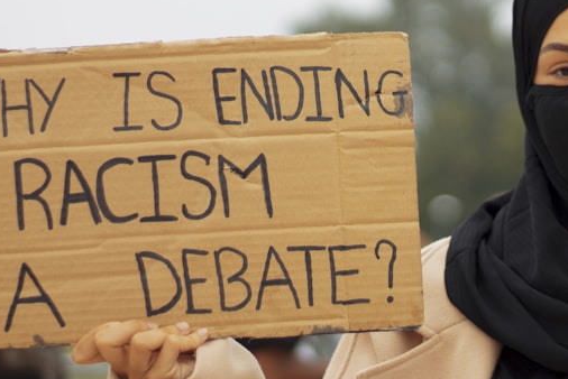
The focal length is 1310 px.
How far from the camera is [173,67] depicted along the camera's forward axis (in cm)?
215

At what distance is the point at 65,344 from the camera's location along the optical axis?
2.10 meters

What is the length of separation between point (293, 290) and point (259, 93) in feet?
1.07

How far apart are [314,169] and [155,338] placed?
0.38 metres

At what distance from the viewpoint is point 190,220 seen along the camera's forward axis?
2.13 m

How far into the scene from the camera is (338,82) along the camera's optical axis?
2.14 meters

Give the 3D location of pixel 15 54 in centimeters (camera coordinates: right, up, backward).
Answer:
(-44, 22, -217)

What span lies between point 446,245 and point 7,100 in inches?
34.3

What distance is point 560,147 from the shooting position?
2254 mm

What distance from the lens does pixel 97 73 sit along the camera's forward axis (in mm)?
2158

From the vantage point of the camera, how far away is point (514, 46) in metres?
2.40

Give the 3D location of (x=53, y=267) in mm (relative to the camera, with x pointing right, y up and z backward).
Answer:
(-366, -124, -2123)

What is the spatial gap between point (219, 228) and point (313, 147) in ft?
0.66

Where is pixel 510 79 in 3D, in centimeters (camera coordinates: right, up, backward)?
(922, 451, -5273)

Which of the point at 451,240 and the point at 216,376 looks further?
the point at 451,240

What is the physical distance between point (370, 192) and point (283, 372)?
307 cm

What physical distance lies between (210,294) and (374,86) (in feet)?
1.41

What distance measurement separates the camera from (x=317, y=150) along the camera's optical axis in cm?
214

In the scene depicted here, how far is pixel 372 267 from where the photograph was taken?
2.12m
